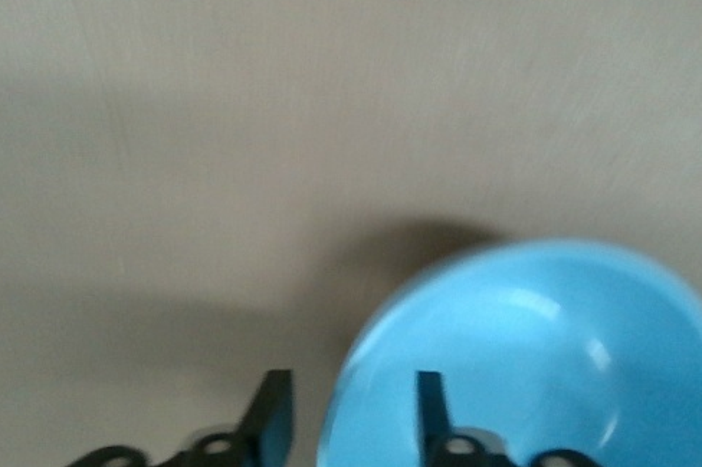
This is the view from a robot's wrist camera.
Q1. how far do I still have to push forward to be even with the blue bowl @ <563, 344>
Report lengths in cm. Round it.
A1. About 4 cm, forward only.

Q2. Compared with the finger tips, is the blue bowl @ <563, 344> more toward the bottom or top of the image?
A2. The blue bowl @ <563, 344> is nearer the top of the image than the finger tips.

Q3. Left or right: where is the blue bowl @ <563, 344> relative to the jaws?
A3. Right, no doubt.

